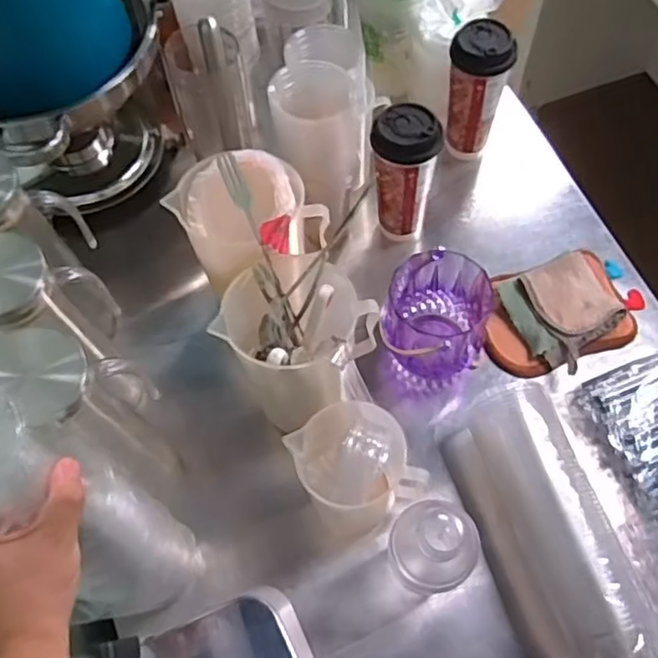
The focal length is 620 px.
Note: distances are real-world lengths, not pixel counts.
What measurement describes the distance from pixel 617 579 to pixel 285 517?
46.5 centimetres

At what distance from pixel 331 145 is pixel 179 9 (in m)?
0.280

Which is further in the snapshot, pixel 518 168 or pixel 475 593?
pixel 518 168

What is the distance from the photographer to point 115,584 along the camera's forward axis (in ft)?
1.768

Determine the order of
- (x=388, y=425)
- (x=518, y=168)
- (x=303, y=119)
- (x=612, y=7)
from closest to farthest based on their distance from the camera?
(x=388, y=425), (x=303, y=119), (x=518, y=168), (x=612, y=7)

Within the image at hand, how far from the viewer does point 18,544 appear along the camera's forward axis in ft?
1.323

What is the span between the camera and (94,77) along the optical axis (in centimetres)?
81.7

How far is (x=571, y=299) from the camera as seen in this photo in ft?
2.664

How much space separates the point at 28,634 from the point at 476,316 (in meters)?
0.592

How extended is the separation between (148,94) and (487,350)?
74.9cm

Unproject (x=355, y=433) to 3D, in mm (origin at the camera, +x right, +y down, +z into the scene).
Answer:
(29, 107, 615)

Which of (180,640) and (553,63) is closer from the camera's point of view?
(180,640)

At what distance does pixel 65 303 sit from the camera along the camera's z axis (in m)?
0.654

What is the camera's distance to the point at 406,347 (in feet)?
2.433

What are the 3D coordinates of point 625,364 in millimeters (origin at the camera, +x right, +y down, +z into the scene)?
(380, 48, 762)

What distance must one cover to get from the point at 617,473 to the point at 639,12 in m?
1.753

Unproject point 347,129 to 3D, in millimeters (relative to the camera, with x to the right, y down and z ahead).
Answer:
(26, -231, 783)

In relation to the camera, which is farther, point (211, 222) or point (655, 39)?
point (655, 39)

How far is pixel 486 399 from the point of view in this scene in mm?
711

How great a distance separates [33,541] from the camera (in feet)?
1.337

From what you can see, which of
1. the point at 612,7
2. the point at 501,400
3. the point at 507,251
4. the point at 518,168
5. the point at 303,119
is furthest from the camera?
the point at 612,7

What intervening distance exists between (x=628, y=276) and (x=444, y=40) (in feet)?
1.358

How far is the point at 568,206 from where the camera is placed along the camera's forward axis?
94.2 cm
